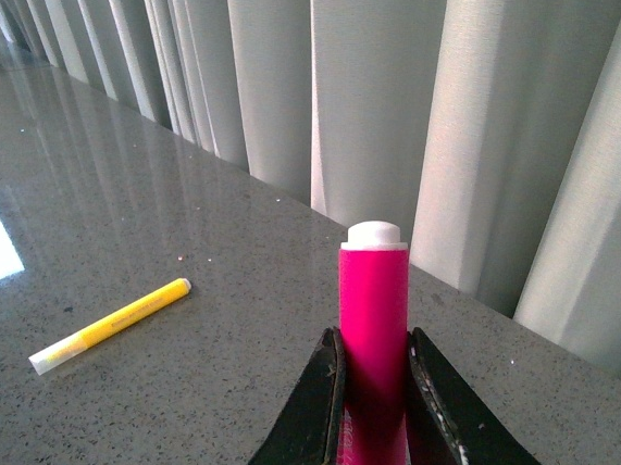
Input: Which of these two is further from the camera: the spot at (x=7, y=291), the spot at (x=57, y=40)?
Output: The spot at (x=57, y=40).
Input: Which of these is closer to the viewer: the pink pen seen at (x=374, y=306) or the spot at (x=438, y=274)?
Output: The pink pen seen at (x=374, y=306).
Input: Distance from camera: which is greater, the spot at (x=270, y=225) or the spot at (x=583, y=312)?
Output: The spot at (x=270, y=225).
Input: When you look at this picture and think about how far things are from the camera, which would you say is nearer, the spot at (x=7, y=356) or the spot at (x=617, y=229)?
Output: The spot at (x=617, y=229).
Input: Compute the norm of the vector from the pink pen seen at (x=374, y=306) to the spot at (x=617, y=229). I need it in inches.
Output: 10.9 inches.
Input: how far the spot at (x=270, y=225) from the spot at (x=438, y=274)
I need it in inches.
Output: 7.7 inches.
